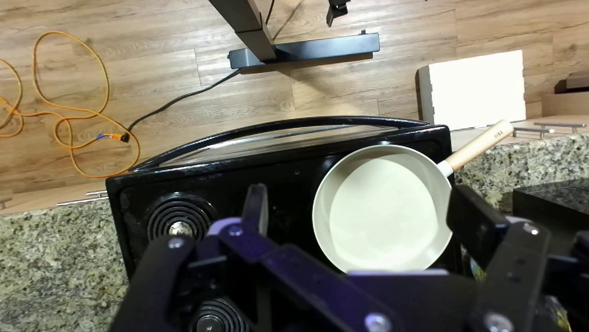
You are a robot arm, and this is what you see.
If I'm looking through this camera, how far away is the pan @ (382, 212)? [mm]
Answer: Approx. 724 mm.
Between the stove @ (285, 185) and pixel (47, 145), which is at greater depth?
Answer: Pixel (47, 145).
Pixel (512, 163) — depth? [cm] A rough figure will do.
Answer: Approx. 77 cm.
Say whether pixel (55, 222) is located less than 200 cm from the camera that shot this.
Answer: Yes.
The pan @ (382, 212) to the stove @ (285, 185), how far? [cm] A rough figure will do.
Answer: Approx. 22 cm.
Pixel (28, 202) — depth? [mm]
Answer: Approx. 1039 mm.
